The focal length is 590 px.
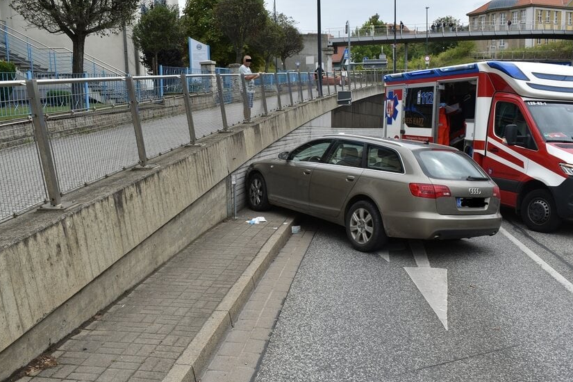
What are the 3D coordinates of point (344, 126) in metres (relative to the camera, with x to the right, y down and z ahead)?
(2.95, -3.29, 30.39)

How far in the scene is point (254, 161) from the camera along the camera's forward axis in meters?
11.6

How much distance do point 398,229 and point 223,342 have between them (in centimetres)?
370

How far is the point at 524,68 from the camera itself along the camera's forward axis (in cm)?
1114

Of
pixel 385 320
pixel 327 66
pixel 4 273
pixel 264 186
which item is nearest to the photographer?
pixel 4 273

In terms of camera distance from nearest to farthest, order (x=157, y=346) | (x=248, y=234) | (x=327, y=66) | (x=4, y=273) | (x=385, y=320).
(x=4, y=273), (x=157, y=346), (x=385, y=320), (x=248, y=234), (x=327, y=66)

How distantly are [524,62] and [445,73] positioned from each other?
2.10 metres

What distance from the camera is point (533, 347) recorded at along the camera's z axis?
16.4 ft

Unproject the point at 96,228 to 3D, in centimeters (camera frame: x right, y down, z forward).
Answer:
(-166, 32, 513)

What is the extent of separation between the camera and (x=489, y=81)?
1169 centimetres

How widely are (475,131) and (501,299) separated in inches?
242

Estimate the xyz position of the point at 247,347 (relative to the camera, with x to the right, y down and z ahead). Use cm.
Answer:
(-33, 131, 493)

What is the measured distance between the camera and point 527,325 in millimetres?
5554

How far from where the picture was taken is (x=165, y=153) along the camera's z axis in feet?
26.2

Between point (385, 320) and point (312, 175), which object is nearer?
point (385, 320)

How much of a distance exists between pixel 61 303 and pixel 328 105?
791 inches

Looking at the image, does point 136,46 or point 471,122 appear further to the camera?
point 136,46

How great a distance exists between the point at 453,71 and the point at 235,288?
854cm

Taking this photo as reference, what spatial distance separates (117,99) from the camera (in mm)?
6438

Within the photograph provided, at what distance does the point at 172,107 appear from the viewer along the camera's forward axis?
8.24m

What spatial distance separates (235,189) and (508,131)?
4.92m

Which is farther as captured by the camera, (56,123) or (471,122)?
(471,122)

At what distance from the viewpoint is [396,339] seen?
5.17 m
